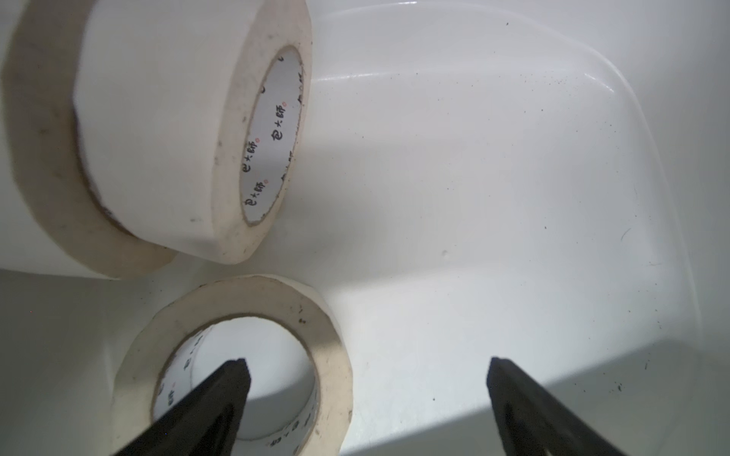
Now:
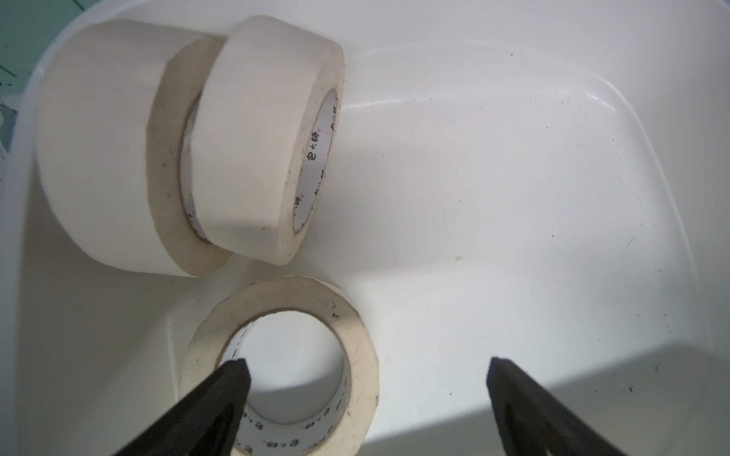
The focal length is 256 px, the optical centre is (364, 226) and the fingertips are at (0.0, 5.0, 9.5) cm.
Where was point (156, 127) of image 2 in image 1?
[21, 76]
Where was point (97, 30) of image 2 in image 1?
out of view
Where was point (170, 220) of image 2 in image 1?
[66, 208]
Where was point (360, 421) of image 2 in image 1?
[330, 440]
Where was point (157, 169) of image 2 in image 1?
[29, 136]
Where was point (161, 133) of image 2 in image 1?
[33, 85]
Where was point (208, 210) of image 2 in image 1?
[114, 195]
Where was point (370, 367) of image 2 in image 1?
[343, 379]
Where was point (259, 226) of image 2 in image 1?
[187, 216]
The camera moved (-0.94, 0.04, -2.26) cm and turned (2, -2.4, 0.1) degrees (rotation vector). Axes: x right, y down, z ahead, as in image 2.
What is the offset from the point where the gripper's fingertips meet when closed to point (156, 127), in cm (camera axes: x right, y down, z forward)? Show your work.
Same point in image 1: (21, 76)
Lens distortion: small
Corrected for the turn = (21, 76) rotated by (-2, 2.4, -0.1) degrees = (55, 96)
Parallax in x = 55 - 156 = -101 px
Pixels from centre = 55 - 364 = -309 px
Depth = (focal length * move right - pixels from centre * move ahead) / parallax = (256 * (-0.94) - (-309) * (-2.26)) / (-101) = (-240.64 - 698.34) / (-101) = -938.98 / (-101) = 9.3 cm
Right of the camera: about -7.6 cm
Down from the camera: about -3.4 cm
Offset = (right, down, depth) - fingertips = (-7.6, -3.4, 9.3) - (0.0, 5.0, 9.5) = (-7.6, -8.4, -0.2) cm
Between the fingers? no
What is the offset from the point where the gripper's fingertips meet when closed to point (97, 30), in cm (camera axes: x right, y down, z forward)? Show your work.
Same point in image 1: out of view, so can't triangulate
Depth: about 9.3 cm
Right of the camera: about -9.8 cm
Down from the camera: about -6.7 cm
Offset = (right, down, depth) - fingertips = (-9.8, -6.7, 9.3) - (0.0, 5.0, 9.5) = (-9.8, -11.7, -0.2) cm
Between the fingers? no
